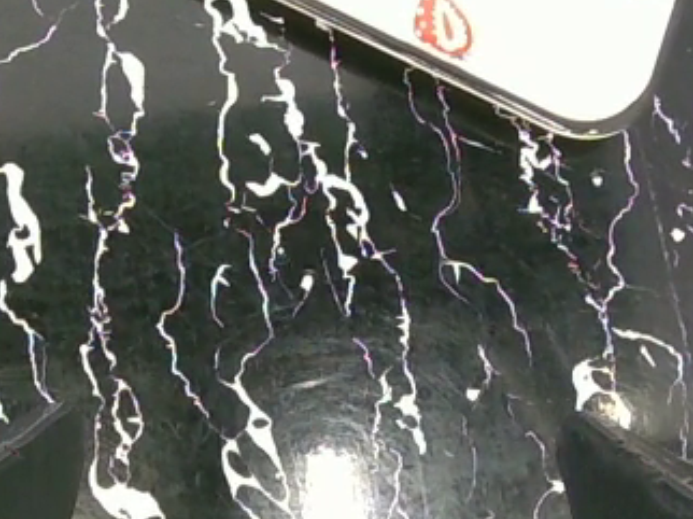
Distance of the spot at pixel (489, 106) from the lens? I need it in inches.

Approximately 16.5 in.

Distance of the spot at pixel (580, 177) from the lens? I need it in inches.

Approximately 16.5 in.

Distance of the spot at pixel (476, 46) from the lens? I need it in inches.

Approximately 16.5 in.

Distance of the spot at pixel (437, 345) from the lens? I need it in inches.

Approximately 15.1 in.

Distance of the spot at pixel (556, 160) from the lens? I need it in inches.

Approximately 16.5 in.

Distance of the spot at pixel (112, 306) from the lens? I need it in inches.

Approximately 14.1 in.

